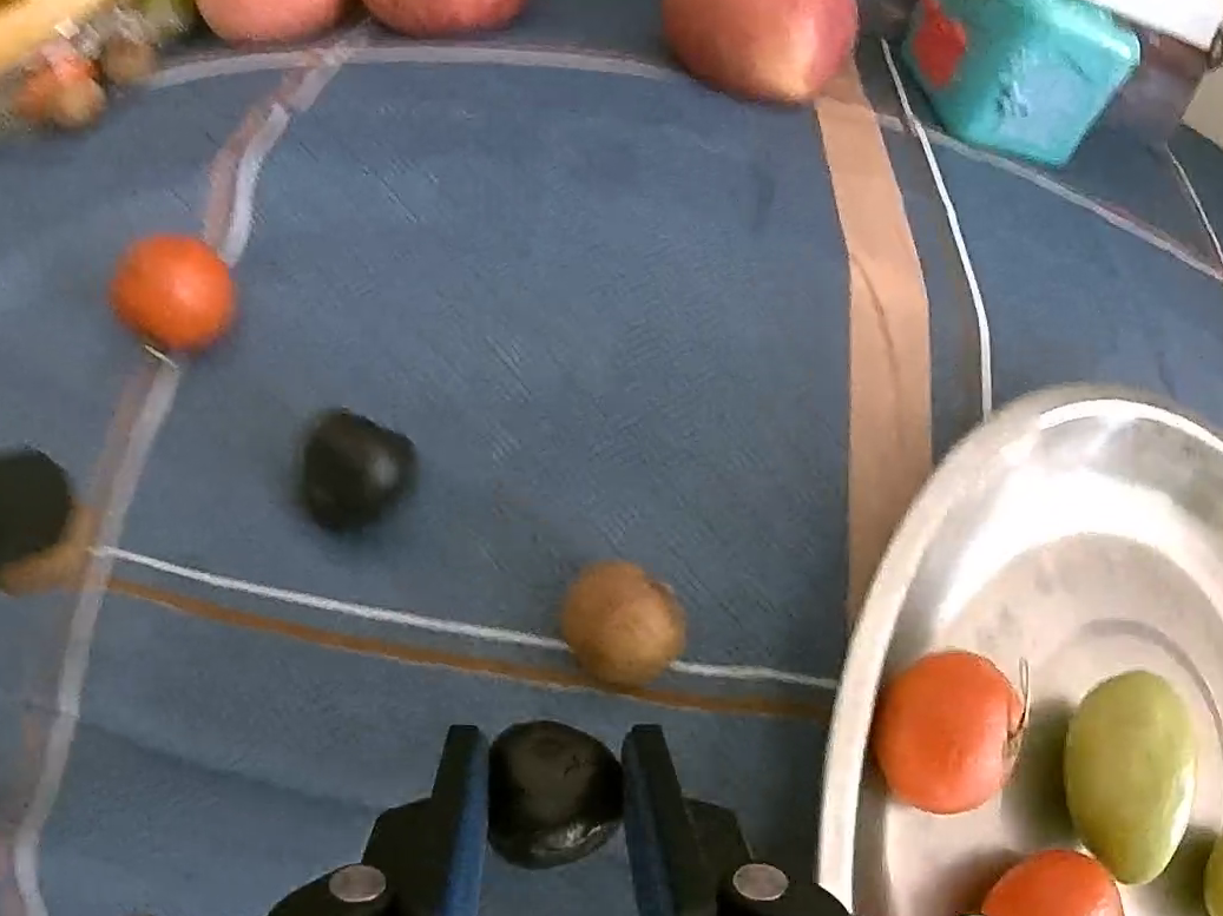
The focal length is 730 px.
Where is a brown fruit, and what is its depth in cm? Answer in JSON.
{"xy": [624, 626], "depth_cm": 14.6}
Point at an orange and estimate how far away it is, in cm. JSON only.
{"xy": [946, 732], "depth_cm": 13.0}
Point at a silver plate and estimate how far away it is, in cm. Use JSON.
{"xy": [1090, 535], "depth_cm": 17.2}
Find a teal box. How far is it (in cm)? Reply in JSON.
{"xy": [1018, 67], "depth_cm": 18.8}
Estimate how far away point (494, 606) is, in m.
0.167
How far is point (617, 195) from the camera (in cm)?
20.4
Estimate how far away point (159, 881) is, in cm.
14.3
